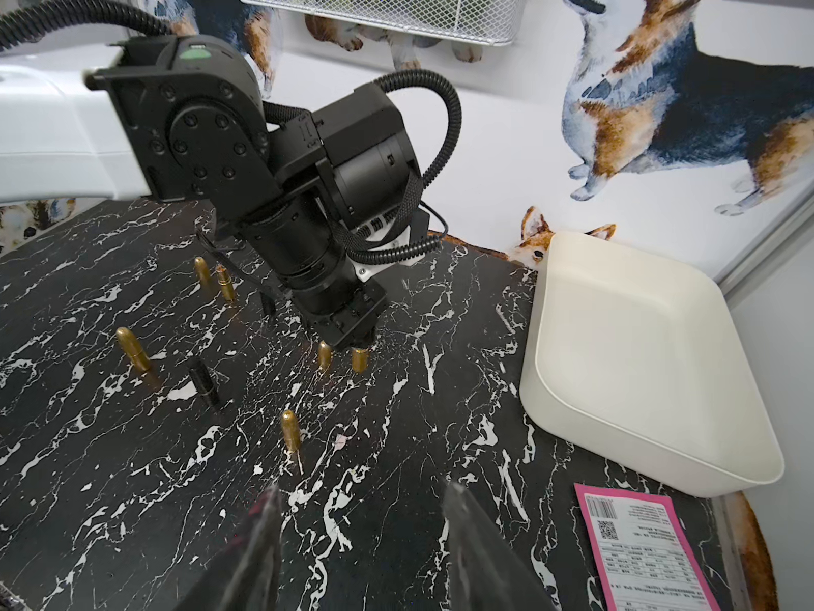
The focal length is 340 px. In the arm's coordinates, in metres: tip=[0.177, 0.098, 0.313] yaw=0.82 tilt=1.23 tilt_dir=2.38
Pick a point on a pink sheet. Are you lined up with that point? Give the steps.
Pink sheet: at (643, 546)
Where the gripper would land if lowered vertically: below the image
Error right in the image ≈ 0.306 m
Error up in the image ≈ 0.056 m
Image right, in the arm's axes = (cos(yaw), sin(yaw)) = (cos(0.82), sin(0.82)) = (0.682, 0.731)
Image up, in the arm's axes = (-sin(yaw), cos(yaw)) = (-0.731, 0.682)
Move = error right × image right + error up × image up = 0.306 × (0.682, 0.731) + 0.056 × (-0.731, 0.682) = (0.168, 0.262) m
Target = tip + move = (0.177, 0.098) + (0.168, 0.262) = (0.345, 0.360) m
Distance to move = √(0.168² + 0.262²) = 0.311 m
Lined up (within 0.02 m)? 0.311 ≥ 0.02, so no
